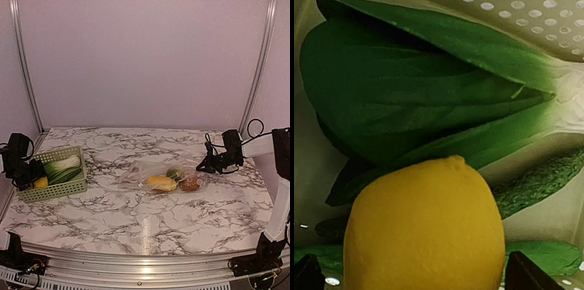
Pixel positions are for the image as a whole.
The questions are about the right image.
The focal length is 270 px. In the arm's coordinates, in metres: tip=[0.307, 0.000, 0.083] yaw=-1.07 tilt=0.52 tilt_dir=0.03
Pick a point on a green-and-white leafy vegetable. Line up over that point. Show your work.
Green-and-white leafy vegetable: at (413, 85)
Spot straight below the gripper: (413, 269)
Error right in the image ≈ 0.006 m
Error up in the image ≈ 0.072 m
Image right, in the arm's axes = (cos(yaw), sin(yaw)) = (cos(-1.07), sin(-1.07)) = (0.480, -0.877)
Image up, in the arm's axes = (-sin(yaw), cos(yaw)) = (0.877, 0.480)
Move = error right × image right + error up × image up = 0.006 × (0.480, -0.877) + 0.072 × (0.877, 0.480) = (0.066, 0.029) m
Goal = tip + move = (0.307, 0.000) + (0.066, 0.029) = (0.373, 0.029) m
Distance to move = √(0.066² + 0.029²) = 0.072 m
Lined up before the move (within 0.02 m)? 0.072 ≥ 0.02, so no
